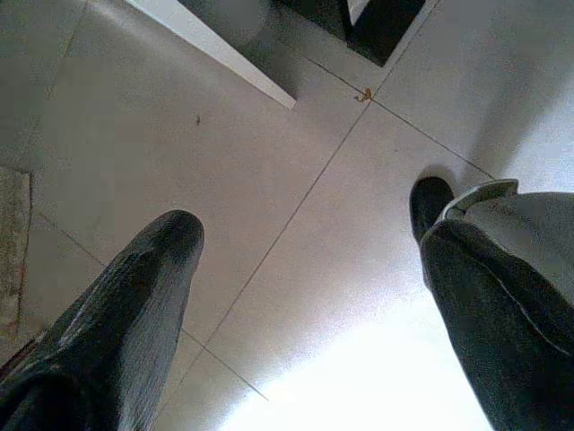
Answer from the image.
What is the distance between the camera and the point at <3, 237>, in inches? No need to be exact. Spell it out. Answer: thirty-two inches
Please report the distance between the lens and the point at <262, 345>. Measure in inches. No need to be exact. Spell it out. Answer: twenty-seven inches
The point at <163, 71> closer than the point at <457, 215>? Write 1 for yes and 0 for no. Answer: 0
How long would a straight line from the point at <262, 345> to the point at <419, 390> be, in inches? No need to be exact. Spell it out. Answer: twelve inches
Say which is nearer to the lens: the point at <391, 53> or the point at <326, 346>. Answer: the point at <391, 53>
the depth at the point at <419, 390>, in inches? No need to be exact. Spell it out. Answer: twenty-five inches
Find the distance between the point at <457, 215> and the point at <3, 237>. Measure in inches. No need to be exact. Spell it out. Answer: thirty-seven inches
